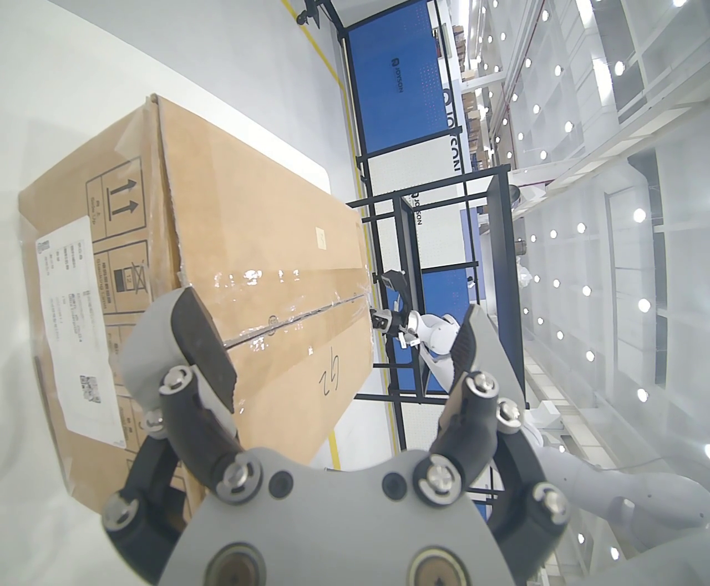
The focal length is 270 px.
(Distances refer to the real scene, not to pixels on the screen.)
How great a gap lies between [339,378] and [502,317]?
3.014 feet

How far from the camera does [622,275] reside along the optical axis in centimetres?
335.5

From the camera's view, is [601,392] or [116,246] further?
[601,392]

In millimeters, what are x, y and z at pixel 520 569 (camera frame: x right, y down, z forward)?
(39, 59, 51)

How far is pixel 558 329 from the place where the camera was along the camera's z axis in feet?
14.532

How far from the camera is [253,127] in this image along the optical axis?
1.390 ft

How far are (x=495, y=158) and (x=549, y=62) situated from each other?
1.450 metres

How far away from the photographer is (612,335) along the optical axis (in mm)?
3498

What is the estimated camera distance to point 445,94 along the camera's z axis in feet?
8.522

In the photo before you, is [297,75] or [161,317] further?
[297,75]

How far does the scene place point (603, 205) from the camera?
3532 millimetres

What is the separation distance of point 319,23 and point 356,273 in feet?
10.649

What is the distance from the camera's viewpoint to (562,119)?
11.513 ft

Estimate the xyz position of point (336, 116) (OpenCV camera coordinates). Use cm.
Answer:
(-2.8, -177.7, 254.8)

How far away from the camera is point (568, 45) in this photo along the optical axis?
3.050m

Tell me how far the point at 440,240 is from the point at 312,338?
117.26 inches

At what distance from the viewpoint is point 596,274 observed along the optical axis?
3730 mm

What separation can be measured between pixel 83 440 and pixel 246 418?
0.381 ft

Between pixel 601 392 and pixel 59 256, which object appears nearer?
pixel 59 256

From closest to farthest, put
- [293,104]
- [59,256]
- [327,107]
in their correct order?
[59,256], [293,104], [327,107]

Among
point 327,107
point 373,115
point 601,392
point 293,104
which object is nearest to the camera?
point 293,104

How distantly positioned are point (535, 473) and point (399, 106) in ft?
11.426

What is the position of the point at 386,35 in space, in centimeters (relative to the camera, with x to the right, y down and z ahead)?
(51.3, -282.3, 269.0)
